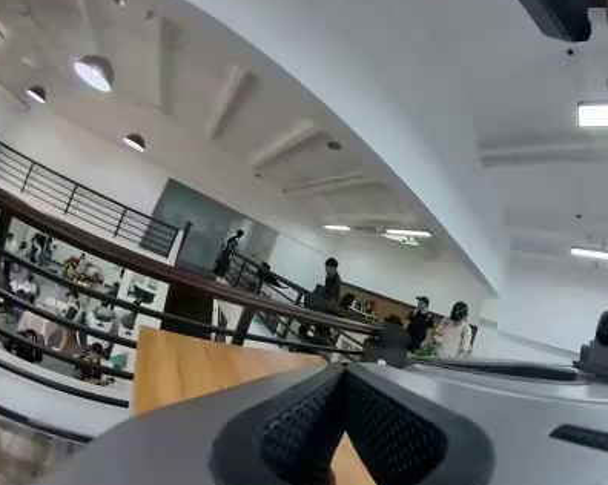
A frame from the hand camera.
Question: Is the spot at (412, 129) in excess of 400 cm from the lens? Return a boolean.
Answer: false

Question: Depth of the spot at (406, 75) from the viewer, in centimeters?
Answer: 165.9 cm

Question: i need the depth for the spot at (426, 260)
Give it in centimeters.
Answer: 518.4 cm

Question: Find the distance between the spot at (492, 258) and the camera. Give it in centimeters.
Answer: 296.9 cm

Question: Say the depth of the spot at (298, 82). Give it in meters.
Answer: 1.181 m

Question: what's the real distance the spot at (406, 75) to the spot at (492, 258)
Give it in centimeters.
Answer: 308.2 cm

